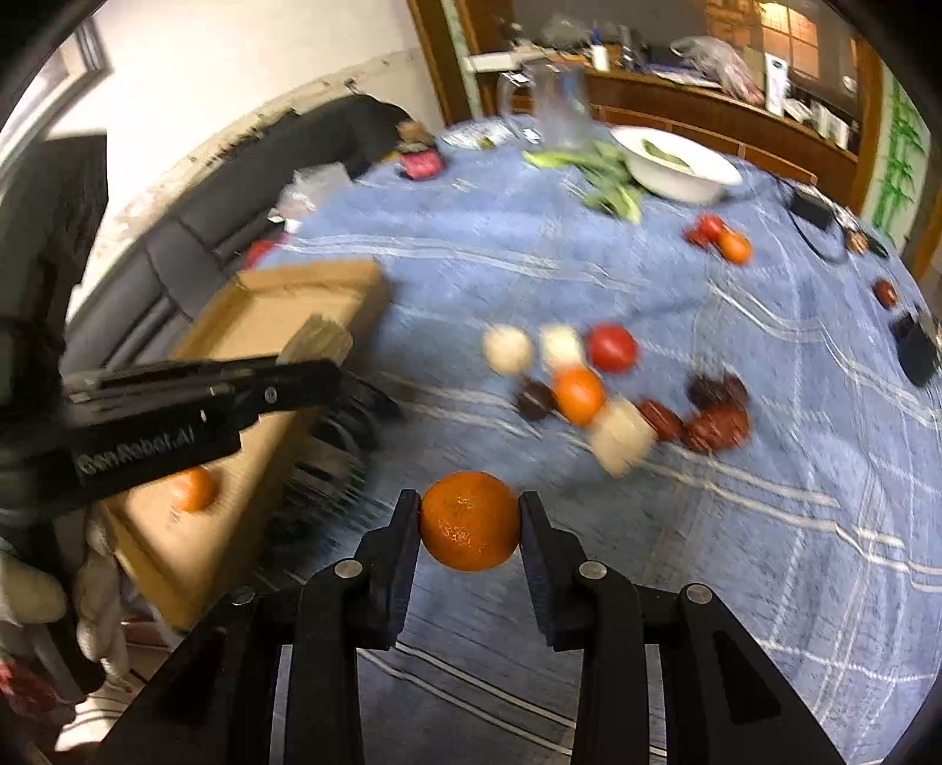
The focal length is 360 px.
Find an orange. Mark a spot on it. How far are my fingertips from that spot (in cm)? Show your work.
Where the fingertips would meet: pixel (468, 505), depth ≈ 12.9 cm
Orange: pixel (469, 521), depth ≈ 10.2 cm
Ahead = object depth − fingertip depth = 10.2 − 12.9 = -2.7 cm
Right of the fingertips ≈ 0.0 cm
Down from the fingertips ≈ -0.3 cm
Straight-line distance = √(ahead² + right² + down²) = √((-2.7)² + 0.0² + (-0.3)²) = 2.7 cm
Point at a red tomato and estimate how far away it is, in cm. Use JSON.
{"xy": [613, 349], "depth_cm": 20.0}
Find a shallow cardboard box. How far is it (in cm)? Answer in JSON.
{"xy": [184, 561], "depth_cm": 18.9}
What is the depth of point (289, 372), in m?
0.121
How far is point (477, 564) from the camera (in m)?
0.103
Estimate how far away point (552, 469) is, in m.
0.191
